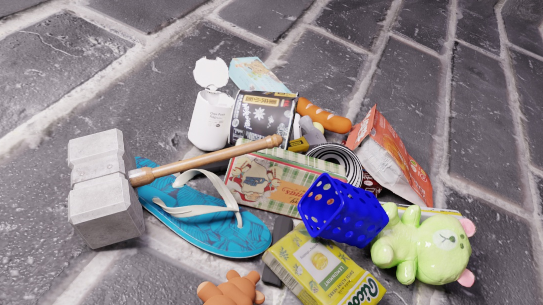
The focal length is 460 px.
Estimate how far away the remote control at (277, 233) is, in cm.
76.1
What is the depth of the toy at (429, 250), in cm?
81.3
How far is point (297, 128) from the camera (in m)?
1.01
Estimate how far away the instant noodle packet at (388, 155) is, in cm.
98.1
